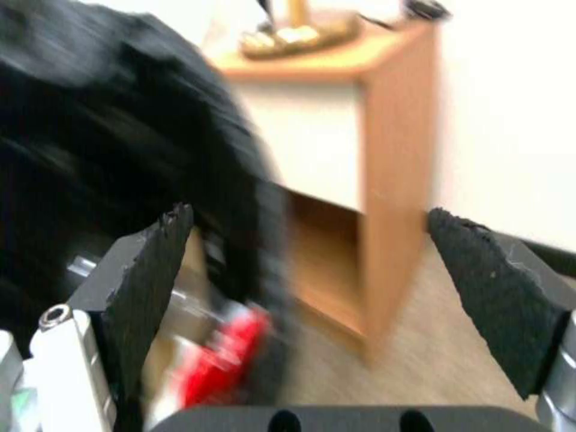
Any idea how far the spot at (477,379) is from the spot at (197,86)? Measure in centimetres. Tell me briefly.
Estimated: 60.7 cm.
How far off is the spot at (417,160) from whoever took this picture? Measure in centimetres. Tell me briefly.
Looks like 52.7 cm.
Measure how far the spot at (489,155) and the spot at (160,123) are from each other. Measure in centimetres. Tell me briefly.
Around 70.1 cm, point to point.
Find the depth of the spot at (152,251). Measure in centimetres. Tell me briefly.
Approximately 8.5 cm.
